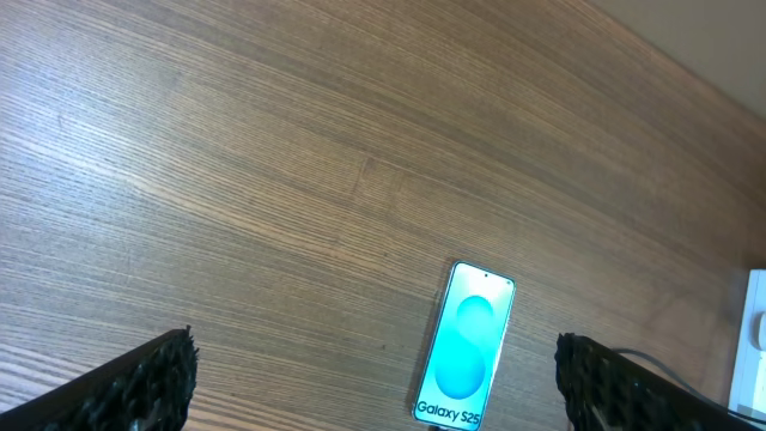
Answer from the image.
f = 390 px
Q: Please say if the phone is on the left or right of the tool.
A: Pretty sure it's right.
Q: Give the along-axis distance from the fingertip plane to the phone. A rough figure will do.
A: Approx. 20cm.
